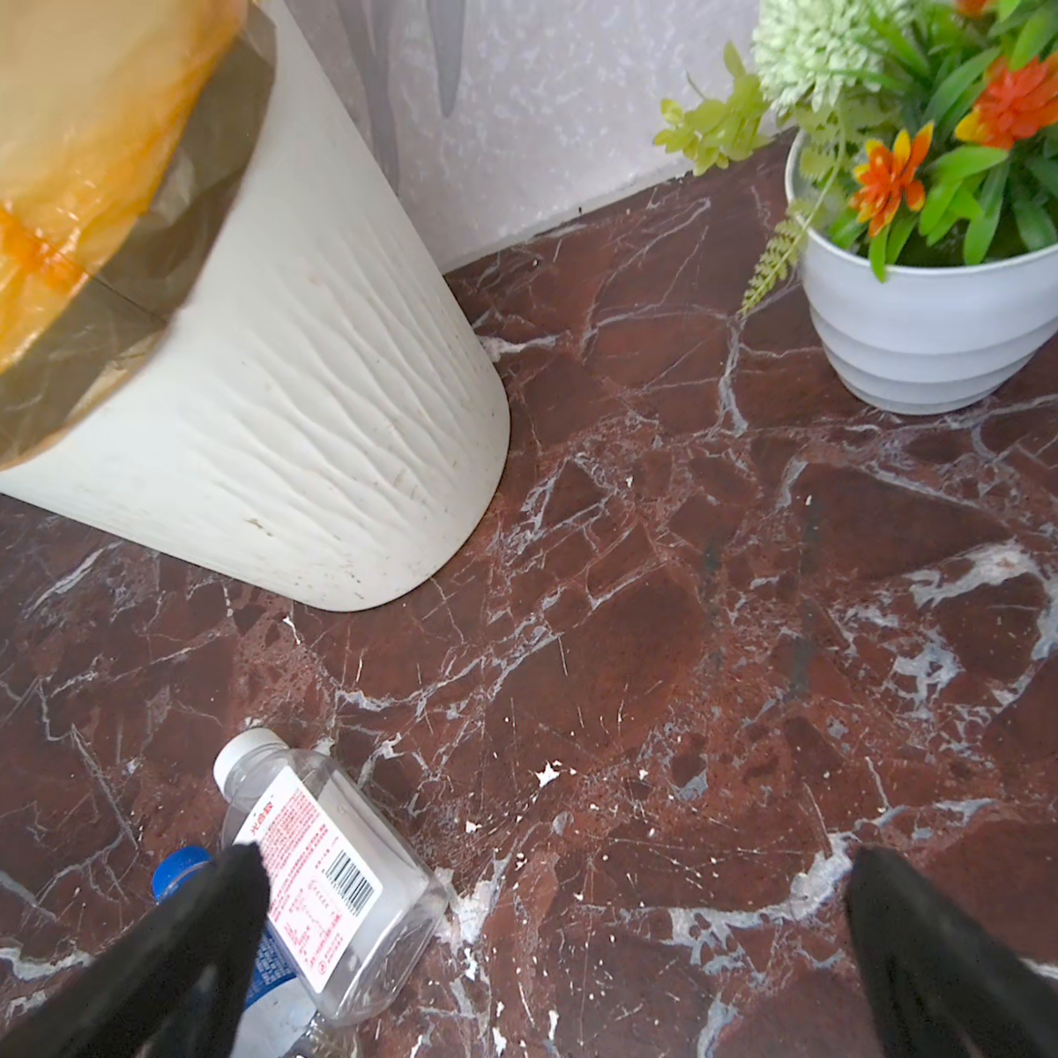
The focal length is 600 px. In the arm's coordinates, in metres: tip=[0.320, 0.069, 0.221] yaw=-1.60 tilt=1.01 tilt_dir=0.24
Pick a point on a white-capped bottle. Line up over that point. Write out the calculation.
White-capped bottle: pixel (355, 894)
Going straight down, the gripper lands at: (729, 872)
Gap right in the image: about -0.166 m
Gap up in the image: about -0.007 m
Image right, in the arm's axes = (cos(yaw), sin(yaw)) = (cos(-1.60), sin(-1.60)) = (-0.029, -1.000)
Image up, in the arm's axes = (-sin(yaw), cos(yaw)) = (1.000, -0.029)
Move = gap right * image right + gap up * image up = -0.166 * (-0.029, -1.000) + (-0.007) * (1.000, -0.029) = (-0.002, 0.166) m
New position = tip + move = (0.320, 0.069) + (-0.002, 0.166) = (0.318, 0.235) m
Length of the move = sqrt((-0.002)^2 + 0.166^2) = 0.166 m
Lined up to begin with (within 0.02 m)? 0.166 >= 0.02, so no
